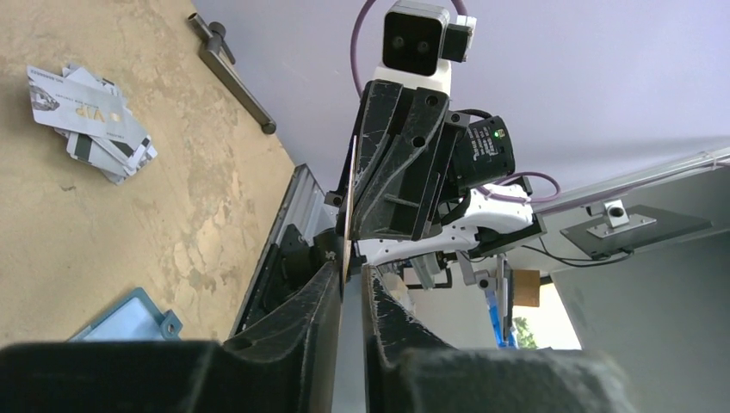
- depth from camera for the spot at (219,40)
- approximately 63 cm
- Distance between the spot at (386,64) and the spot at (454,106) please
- approximately 49 cm
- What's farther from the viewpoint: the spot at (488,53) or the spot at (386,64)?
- the spot at (488,53)
